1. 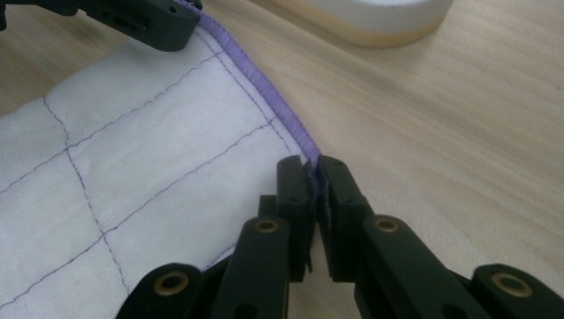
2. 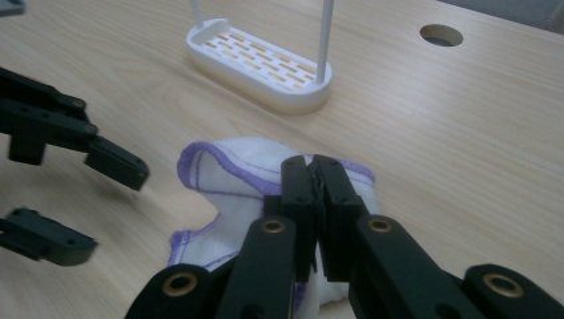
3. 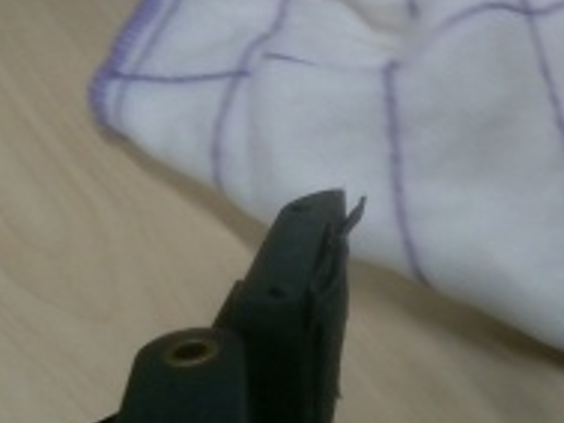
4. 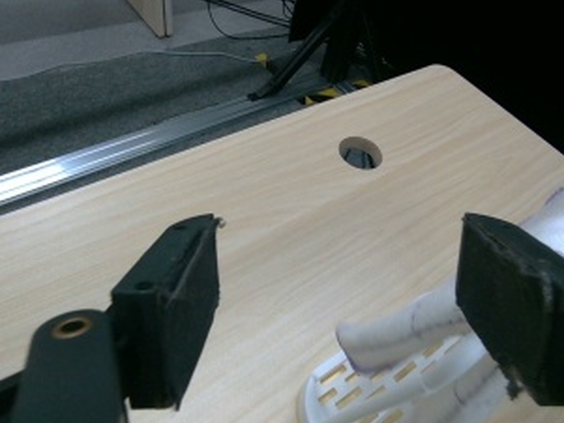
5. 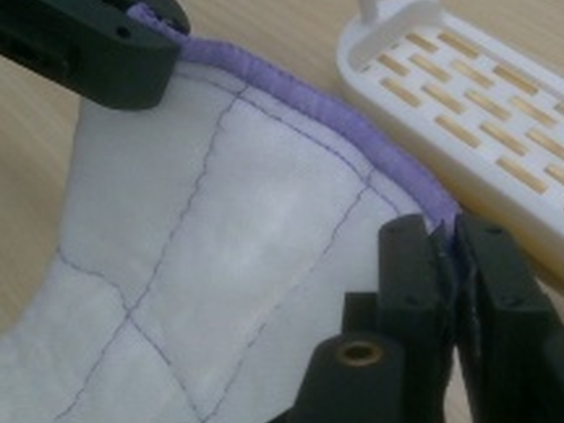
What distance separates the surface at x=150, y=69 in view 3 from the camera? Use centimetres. 19.0
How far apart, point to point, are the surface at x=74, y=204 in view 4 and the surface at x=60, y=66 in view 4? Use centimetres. 123.7
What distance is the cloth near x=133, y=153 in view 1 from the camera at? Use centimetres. 11.8
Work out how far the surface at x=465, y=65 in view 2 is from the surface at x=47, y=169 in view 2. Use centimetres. 41.4
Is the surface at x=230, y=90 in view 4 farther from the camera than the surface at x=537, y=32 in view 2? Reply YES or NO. YES.
